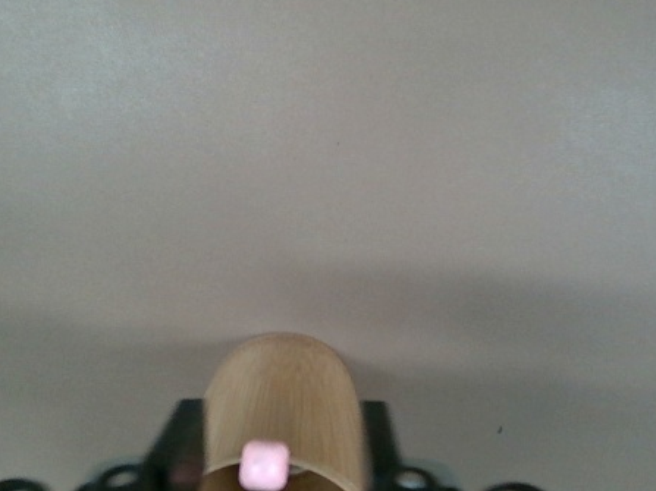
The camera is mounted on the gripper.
Between the surface at (380, 460) and the spot at (264, 466), what's closest to the camera? Answer: The surface at (380, 460)
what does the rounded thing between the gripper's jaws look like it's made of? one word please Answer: wood
Please compute the straight-line distance between the spot at (264, 466) and the surface at (91, 10). Answer: 0.222 m
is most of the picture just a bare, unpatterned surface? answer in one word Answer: yes
Let me know the depth of the surface at (320, 399). Answer: 0.216 m
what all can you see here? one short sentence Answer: a rounded tan wooden-looking object, a small pink squarish piece, black gripper parts and a greyish surface.
